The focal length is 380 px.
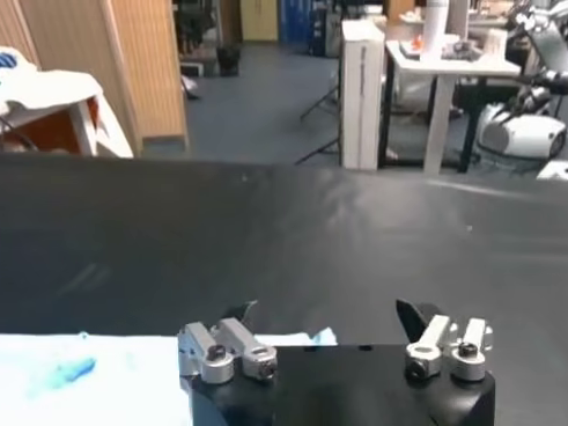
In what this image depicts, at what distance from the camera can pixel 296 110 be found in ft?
11.479

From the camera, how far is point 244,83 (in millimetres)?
4401

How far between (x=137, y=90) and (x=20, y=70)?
135.4 centimetres

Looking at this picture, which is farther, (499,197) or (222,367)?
(499,197)

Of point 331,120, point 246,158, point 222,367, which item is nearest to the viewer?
point 222,367

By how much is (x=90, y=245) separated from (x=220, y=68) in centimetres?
485.9

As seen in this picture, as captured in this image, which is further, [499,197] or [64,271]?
[499,197]

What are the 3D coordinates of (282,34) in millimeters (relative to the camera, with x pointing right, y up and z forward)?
(-10, 3331, 7158)

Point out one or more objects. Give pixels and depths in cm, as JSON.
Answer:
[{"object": "shirt", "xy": [54, 377], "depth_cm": 25.8}]

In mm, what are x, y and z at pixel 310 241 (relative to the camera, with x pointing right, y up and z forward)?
(28, -29, 390)

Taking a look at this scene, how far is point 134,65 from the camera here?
90.27 inches

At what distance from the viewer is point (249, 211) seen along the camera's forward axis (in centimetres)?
44.4

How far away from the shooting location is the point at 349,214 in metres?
0.430

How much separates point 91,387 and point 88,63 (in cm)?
224.4

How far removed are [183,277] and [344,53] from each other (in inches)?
37.96

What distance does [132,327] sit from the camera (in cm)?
30.5

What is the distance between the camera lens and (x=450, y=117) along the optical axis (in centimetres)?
315.9

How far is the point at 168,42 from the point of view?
2397mm
